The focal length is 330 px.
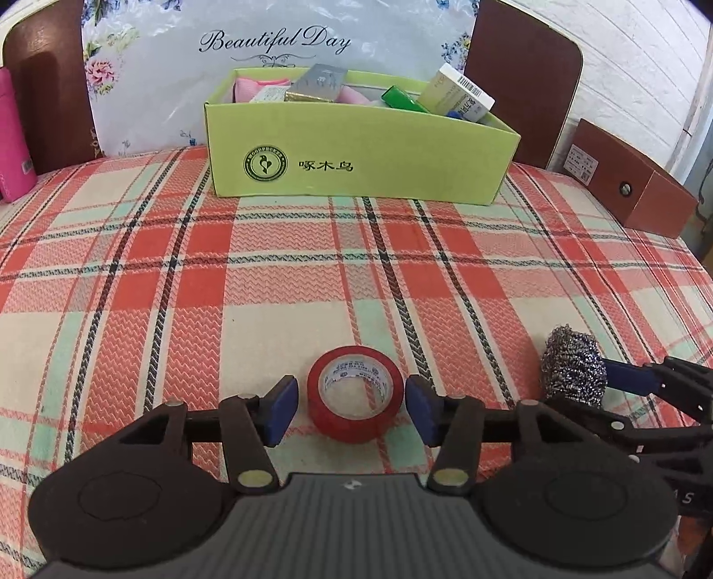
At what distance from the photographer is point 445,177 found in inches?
11.31

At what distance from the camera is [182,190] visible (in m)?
0.268

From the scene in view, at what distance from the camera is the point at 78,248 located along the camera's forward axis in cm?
20.7

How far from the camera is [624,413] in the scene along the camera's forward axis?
0.587ft

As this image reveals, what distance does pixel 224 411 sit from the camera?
0.091 metres

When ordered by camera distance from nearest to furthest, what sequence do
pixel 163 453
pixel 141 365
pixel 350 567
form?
pixel 350 567 → pixel 163 453 → pixel 141 365

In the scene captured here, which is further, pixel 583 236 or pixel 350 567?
pixel 583 236

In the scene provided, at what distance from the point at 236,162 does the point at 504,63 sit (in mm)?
383

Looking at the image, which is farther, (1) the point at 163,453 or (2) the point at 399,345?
(2) the point at 399,345

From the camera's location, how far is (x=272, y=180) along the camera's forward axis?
265mm

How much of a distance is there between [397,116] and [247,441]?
249mm

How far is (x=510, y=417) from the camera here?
0.301 feet

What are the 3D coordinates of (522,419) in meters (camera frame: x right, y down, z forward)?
(0.050, 0.035, 0.084)

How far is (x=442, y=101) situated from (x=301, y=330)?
28.7cm

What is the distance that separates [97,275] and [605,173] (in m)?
0.662

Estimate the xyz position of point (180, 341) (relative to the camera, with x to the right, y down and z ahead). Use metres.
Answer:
(-0.101, 0.023, 0.176)

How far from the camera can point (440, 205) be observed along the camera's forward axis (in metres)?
0.309

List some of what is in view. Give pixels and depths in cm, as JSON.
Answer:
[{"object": "plaid tablecloth", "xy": [268, 275], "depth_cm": 21.8}, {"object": "green box", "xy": [356, 156], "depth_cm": 25.9}, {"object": "red tape roll", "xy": [354, 394], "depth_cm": 16.4}]
